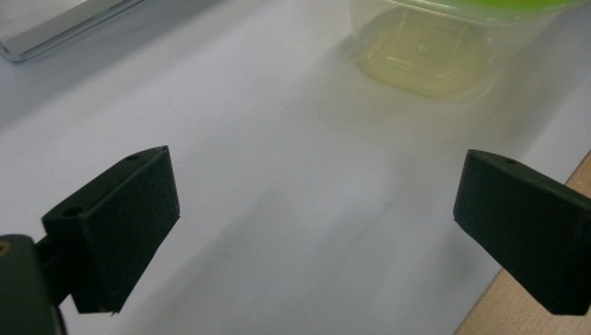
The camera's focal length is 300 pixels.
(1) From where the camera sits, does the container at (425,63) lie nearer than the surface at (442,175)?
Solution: No.
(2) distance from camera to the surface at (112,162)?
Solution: Close to 143 mm.
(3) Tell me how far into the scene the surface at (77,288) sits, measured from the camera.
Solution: It's roughly 62 mm from the lens.
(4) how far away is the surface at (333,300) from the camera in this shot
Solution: Close to 111 mm.
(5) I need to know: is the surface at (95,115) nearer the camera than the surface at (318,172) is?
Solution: No.
